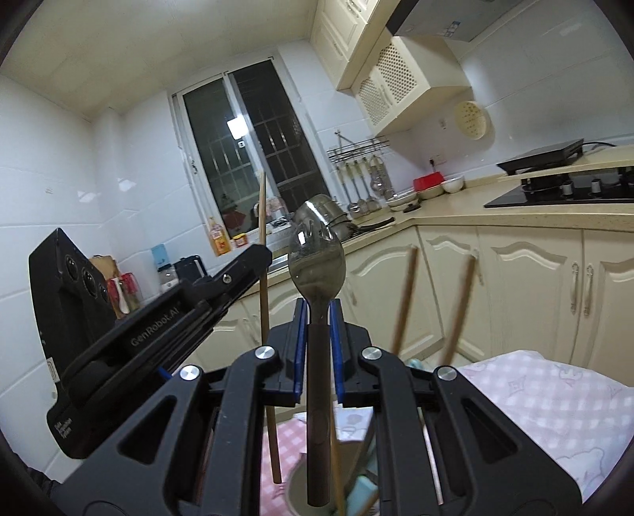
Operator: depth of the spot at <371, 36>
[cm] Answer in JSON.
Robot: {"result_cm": 87}
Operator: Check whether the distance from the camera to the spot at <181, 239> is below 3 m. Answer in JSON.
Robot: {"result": true}
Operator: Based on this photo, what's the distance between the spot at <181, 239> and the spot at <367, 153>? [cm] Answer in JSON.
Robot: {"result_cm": 140}
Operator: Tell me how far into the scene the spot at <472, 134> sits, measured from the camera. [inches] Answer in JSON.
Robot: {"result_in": 40}
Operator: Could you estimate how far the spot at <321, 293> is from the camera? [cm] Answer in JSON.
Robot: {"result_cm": 13}
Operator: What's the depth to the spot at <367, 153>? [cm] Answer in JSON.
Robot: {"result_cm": 157}
